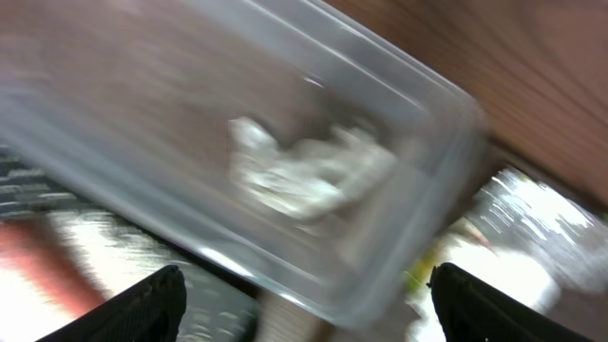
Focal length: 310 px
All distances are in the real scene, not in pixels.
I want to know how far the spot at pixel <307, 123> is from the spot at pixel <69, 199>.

7.6 in

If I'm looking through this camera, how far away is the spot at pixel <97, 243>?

9.3 in

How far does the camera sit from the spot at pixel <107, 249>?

9.4 in

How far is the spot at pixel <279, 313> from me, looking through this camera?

9.8 in

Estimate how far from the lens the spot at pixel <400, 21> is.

9.7 in

